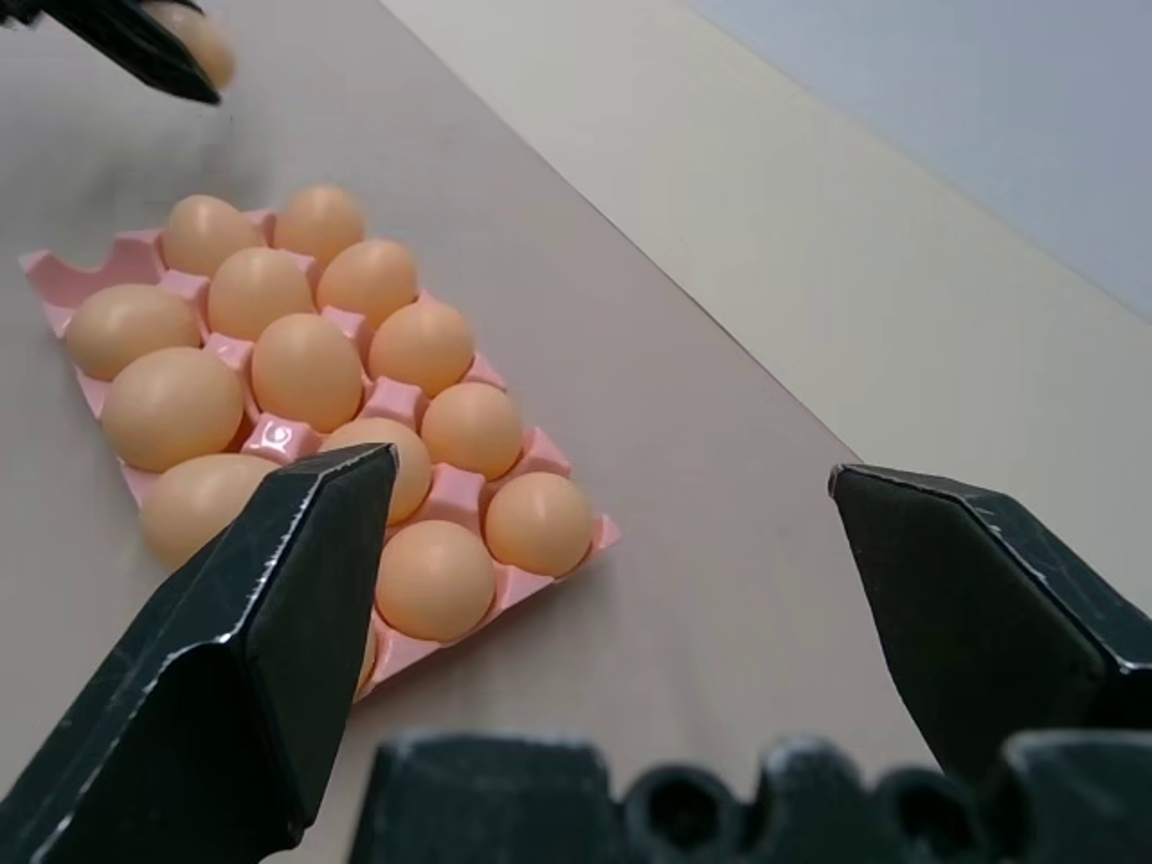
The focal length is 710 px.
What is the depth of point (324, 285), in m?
0.316
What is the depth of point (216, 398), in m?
0.246
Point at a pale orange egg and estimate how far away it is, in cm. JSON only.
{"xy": [258, 287], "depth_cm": 29.1}
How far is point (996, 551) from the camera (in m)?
0.068
